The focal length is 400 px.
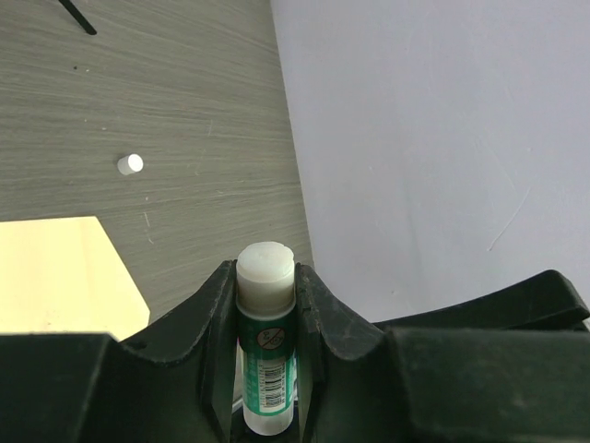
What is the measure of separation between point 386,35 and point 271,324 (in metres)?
0.708

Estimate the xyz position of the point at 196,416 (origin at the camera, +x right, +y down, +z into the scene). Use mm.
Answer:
(-17, 34, 68)

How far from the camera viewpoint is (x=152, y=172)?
47.7cm

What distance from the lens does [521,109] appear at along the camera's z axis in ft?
2.050

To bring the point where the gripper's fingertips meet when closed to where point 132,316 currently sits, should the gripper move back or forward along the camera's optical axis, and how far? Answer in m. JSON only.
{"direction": "forward", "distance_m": 0.275}

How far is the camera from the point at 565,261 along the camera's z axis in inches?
24.28

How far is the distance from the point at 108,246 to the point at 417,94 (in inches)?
21.69

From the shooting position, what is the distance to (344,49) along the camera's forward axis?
2.442 feet

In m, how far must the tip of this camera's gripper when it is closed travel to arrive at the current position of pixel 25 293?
0.298

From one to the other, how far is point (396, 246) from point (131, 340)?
692 millimetres

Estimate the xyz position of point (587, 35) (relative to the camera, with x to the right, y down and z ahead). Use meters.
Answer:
(0.408, -0.260, 0.580)

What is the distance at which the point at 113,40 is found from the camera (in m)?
0.452

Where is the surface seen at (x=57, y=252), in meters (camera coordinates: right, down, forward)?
(-0.227, 0.030, 0.366)

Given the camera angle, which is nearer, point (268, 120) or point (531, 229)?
point (531, 229)

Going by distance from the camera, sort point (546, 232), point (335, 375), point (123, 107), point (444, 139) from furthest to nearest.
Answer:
point (444, 139), point (546, 232), point (123, 107), point (335, 375)

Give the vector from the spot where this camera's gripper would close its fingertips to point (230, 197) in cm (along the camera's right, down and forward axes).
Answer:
(-8.7, -5.5, 44.8)

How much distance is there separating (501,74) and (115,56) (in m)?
0.559

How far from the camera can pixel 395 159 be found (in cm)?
72.0

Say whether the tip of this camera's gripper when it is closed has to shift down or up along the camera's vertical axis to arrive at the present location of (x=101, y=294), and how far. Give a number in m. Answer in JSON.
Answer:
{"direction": "down", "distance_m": 0.057}

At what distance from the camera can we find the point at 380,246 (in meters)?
0.749

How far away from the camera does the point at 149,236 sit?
1.515ft

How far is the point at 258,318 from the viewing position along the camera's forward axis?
0.386 ft

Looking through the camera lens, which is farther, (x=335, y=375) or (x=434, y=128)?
(x=434, y=128)

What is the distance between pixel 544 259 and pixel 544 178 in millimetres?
124

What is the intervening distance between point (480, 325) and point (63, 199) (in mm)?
375

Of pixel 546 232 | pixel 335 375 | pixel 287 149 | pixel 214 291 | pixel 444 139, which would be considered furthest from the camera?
pixel 287 149

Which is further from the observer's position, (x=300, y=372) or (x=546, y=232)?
(x=546, y=232)
